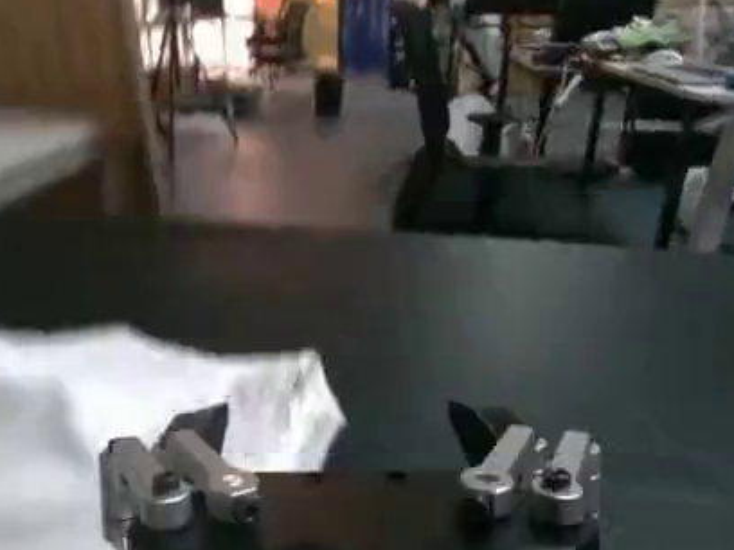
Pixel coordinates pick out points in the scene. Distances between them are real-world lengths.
the point at 724,446 distance from the point at 558,211	4.9 ft.
camera-nearest of the point at 558,211 and the point at 508,4	The point at 558,211.
sensor-to-point at 630,495 distance	1.0 ft.
depth at the point at 724,446	1.1 ft.
